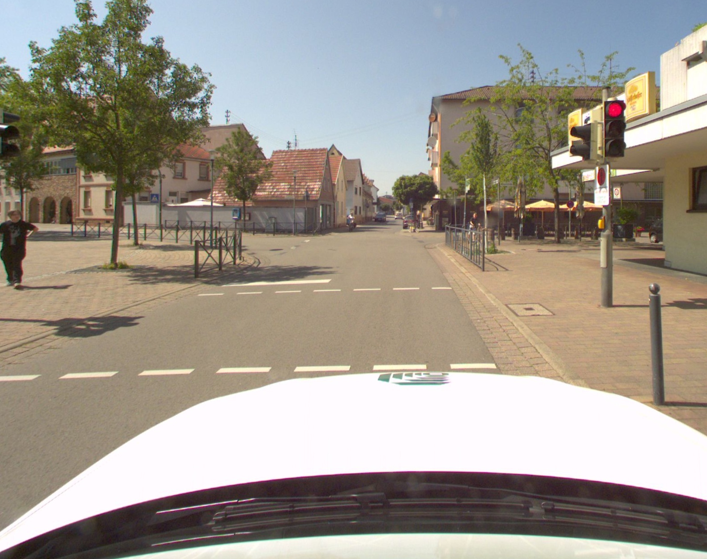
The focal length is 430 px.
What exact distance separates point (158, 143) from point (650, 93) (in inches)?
481

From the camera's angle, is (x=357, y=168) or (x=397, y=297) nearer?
(x=397, y=297)

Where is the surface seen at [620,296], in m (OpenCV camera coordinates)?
(4.32, 0.30, 6.68)

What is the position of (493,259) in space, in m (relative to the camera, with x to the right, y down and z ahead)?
(4.18, -0.57, 12.55)

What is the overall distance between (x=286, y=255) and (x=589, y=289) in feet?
42.0

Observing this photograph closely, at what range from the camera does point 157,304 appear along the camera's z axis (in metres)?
8.17

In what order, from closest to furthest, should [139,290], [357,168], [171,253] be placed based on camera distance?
[139,290]
[171,253]
[357,168]

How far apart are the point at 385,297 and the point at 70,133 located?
1160 cm

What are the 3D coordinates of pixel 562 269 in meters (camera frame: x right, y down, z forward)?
(4.95, -0.20, 9.82)

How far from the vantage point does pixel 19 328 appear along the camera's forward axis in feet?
21.7

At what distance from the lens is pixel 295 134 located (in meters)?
42.1

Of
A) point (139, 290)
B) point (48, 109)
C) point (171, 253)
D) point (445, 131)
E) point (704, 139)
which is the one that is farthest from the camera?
point (445, 131)

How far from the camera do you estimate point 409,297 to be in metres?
7.71

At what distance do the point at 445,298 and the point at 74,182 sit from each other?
49787 millimetres

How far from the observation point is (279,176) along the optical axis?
133 feet

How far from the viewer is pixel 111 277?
11.4 meters

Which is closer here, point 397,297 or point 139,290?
point 397,297

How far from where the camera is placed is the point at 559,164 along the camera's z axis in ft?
36.7

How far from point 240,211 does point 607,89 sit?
3293 centimetres

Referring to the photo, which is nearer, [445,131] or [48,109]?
[48,109]

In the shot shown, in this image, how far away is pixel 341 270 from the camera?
472 inches

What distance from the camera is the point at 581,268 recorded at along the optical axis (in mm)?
9857

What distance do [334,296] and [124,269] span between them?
7.90 meters
